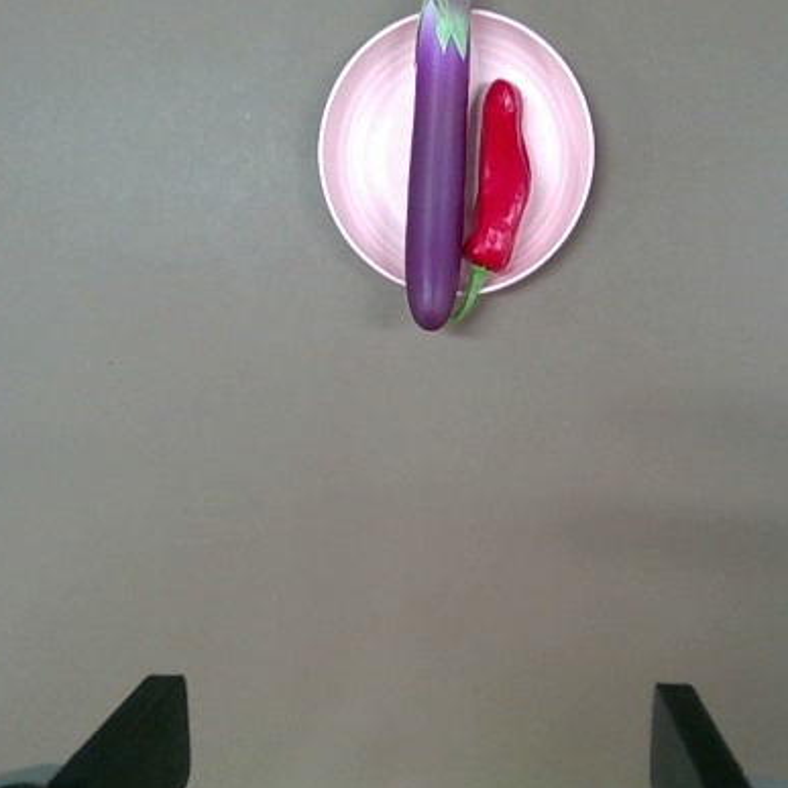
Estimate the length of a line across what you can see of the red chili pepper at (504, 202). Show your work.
True size ~ 3.4 cm
Edge pixels: (476, 198), (525, 205)
Size in the image = sqrt((525 - 476)**2 + (205 - 198)**2) = 49 px
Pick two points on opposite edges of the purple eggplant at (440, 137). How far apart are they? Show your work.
True size ~ 3.6 cm
Edge pixels: (412, 136), (465, 138)
Size in the image = sqrt((465 - 412)**2 + (138 - 136)**2) = 53 px
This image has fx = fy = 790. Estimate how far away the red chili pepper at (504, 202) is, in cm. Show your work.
Distance = focal length * true size / size in the image = 790 * 3.4 / 49 = 54.8 cm
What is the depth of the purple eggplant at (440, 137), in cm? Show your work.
Distance = focal length * true size / size in the image = 790 * 3.6 / 53 = 53.7 cm
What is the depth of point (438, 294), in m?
0.549
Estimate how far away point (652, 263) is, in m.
0.597
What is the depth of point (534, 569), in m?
0.651
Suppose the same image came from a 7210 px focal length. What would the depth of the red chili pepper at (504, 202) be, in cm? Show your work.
Distance = focal length * true size / size in the image = 7210 * 3.4 / 49 = 500.3 cm
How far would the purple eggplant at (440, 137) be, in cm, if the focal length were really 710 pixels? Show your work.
Distance = focal length * true size / size in the image = 710 * 3.6 / 53 = 48.2 cm
